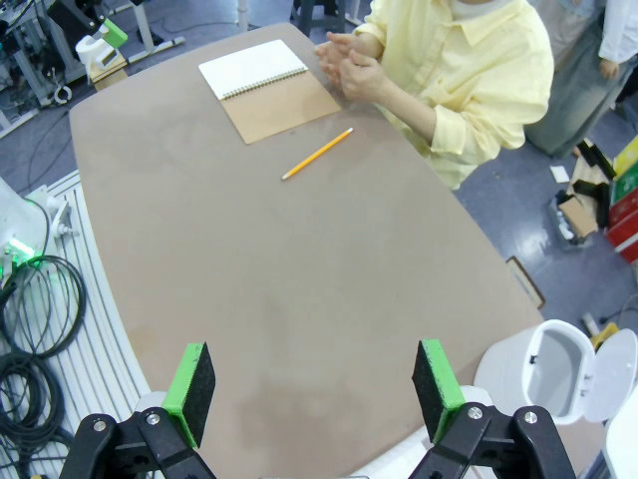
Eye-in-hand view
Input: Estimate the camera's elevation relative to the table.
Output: ~0.513 m.
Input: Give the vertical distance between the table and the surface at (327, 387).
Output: ~0.000 m.
